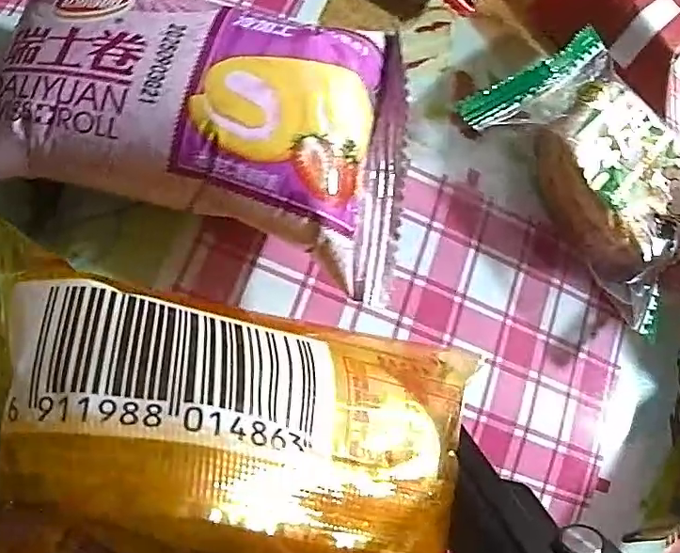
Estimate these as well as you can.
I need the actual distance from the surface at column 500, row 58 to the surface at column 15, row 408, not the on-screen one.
168 mm
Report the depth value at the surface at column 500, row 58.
173 mm
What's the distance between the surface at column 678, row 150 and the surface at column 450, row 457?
123 mm
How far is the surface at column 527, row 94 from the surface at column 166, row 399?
129 mm
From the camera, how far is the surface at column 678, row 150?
153 mm
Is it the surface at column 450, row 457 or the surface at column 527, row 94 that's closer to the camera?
The surface at column 450, row 457
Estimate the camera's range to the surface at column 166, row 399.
78 mm
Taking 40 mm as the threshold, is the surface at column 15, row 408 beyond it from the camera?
Yes
